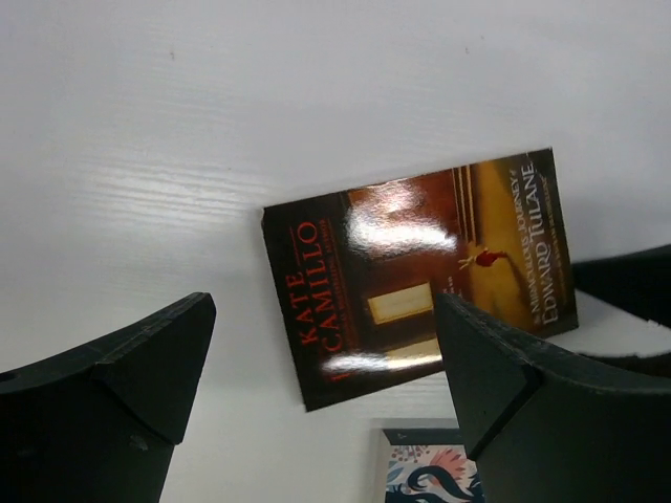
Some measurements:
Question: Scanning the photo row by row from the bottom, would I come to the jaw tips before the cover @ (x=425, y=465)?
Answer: no

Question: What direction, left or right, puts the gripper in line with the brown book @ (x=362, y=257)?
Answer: right

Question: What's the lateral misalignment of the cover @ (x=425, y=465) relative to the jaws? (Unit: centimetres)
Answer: right by 6 centimetres

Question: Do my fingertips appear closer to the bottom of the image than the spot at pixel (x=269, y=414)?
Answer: no

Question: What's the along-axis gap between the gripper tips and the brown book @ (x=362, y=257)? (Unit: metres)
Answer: 0.08 metres

